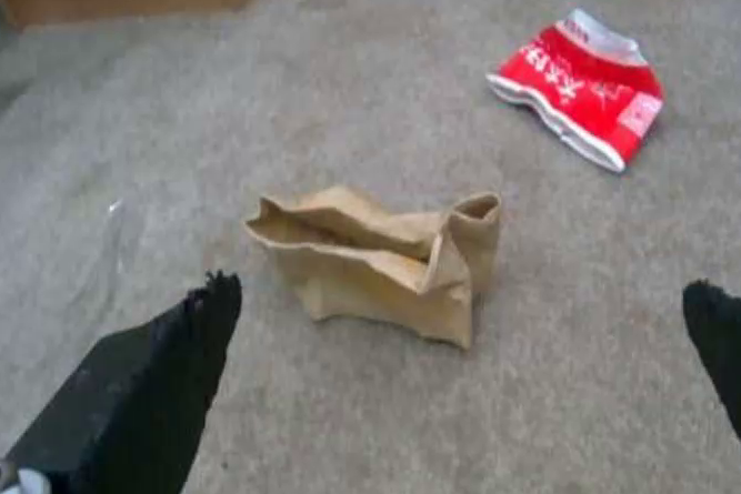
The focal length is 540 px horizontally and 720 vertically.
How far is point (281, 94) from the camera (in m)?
0.63
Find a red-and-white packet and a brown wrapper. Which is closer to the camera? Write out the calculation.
Red-and-white packet: at (578, 90), depth ≈ 52.3 cm
Brown wrapper: at (382, 263), depth ≈ 35.2 cm
Compare the depths: 35.2 < 52.3
Closer: brown wrapper
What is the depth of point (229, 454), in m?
0.37
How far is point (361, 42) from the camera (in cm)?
66.9
